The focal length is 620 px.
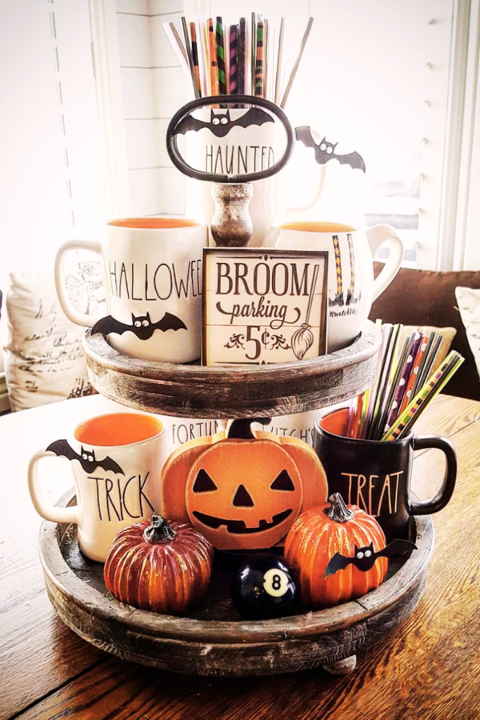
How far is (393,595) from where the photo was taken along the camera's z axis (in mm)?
584

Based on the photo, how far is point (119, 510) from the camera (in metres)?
0.66

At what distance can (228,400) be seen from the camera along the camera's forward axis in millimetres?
554

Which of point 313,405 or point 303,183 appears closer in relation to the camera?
point 313,405

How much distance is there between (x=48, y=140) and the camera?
2471 mm

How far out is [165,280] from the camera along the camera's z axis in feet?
1.96

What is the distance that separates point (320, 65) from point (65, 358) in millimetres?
1452

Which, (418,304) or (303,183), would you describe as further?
(303,183)

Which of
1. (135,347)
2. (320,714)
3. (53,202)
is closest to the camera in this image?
(320,714)

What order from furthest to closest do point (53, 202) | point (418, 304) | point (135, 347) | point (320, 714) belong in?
point (53, 202) → point (418, 304) → point (135, 347) → point (320, 714)

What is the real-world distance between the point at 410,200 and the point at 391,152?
18cm

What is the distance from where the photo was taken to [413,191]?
7.52ft

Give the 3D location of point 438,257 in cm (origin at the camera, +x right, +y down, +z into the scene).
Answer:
(74, -38, 228)

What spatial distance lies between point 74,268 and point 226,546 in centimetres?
181

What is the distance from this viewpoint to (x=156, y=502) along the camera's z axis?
0.69m

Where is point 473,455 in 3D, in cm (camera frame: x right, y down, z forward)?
(38, 16, 101)

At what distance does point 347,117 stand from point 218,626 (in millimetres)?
2153

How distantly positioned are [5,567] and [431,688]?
19.2 inches

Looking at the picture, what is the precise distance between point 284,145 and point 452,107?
1.69 meters

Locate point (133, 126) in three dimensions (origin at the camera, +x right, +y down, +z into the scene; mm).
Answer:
(-486, -1070, 2816)

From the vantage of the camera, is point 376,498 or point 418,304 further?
point 418,304

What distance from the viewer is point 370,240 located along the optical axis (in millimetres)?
716

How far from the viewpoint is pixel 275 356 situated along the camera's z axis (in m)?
0.59
